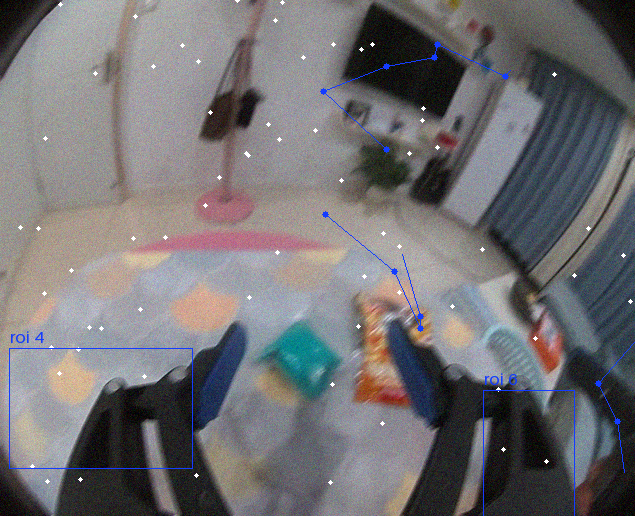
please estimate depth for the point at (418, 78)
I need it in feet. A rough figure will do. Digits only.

4

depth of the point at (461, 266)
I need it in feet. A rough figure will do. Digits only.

6

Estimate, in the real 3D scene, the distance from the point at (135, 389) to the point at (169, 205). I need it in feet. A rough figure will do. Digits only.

5

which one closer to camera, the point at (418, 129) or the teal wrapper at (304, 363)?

teal wrapper at (304, 363)

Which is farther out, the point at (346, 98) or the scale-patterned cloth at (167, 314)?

point at (346, 98)

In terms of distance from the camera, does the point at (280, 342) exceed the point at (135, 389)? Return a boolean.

true

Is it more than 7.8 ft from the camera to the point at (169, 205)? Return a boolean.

false

